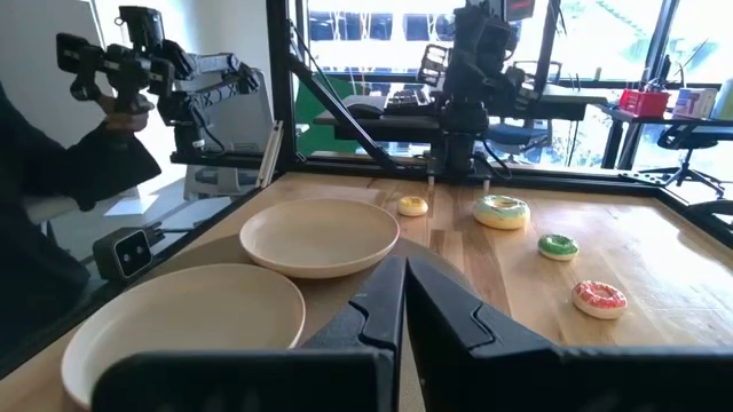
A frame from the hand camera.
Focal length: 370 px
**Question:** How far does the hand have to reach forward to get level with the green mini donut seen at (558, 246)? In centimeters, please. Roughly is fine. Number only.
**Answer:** 33

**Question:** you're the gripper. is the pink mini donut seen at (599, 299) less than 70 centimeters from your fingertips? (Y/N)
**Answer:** Y

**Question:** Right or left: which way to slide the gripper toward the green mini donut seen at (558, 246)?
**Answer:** right

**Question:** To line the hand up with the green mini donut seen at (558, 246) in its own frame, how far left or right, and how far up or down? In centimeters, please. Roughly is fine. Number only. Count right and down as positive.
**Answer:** [23, 16]

